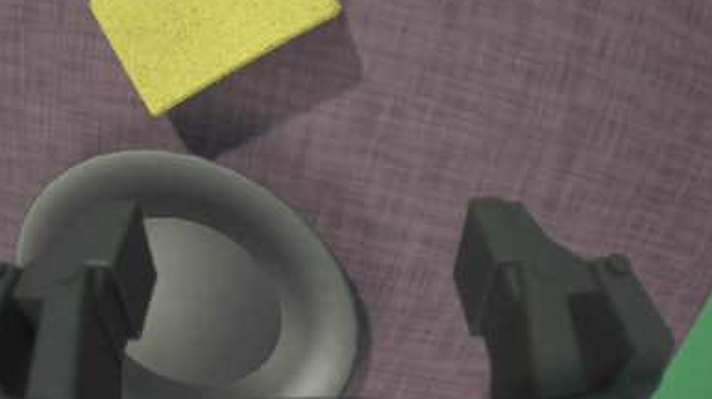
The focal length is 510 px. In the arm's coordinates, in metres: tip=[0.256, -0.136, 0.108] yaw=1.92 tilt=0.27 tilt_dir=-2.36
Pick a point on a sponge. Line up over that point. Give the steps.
Sponge: at (215, 0)
Going straight down, the gripper lands at: (342, 86)
Gap right in the image ≈ -0.056 m
Gap up in the image ≈ 0.046 m
Image right, in the arm's axes = (cos(yaw), sin(yaw)) = (cos(1.92), sin(1.92)) = (-0.342, 0.940)
Image up, in the arm's axes = (-sin(yaw), cos(yaw)) = (-0.940, -0.342)
Move = gap right × image right + gap up × image up = -0.056 × (-0.342, 0.940) + 0.046 × (-0.940, -0.342) = (-0.024, -0.068) m
Target = tip + move = (0.256, -0.136) + (-0.024, -0.068) = (0.232, -0.204) m
Length of the move = √((-0.024)² + (-0.068)²) = 0.072 m
Lined up before moving (within 0.02 m)? 0.072 ≥ 0.02, so no
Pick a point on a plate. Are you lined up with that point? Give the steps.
Plate: at (217, 281)
Going straight down, the gripper lands at: (342, 86)
Gap right in the image ≈ -0.074 m
Gap up in the image ≈ -0.119 m
Image right, in the arm's axes = (cos(yaw), sin(yaw)) = (cos(1.92), sin(1.92)) = (-0.342, 0.940)
Image up, in the arm's axes = (-sin(yaw), cos(yaw)) = (-0.940, -0.342)
Move = gap right × image right + gap up × image up = -0.074 × (-0.342, 0.940) + (-0.119) × (-0.940, -0.342) = (0.137, -0.029) m
Target = tip + move = (0.256, -0.136) + (0.137, -0.029) = (0.393, -0.165) m
Length of the move = √(0.137² + (-0.029)²) = 0.140 m
Lined up (within 0.02 m)? 0.140 ≥ 0.02, so no
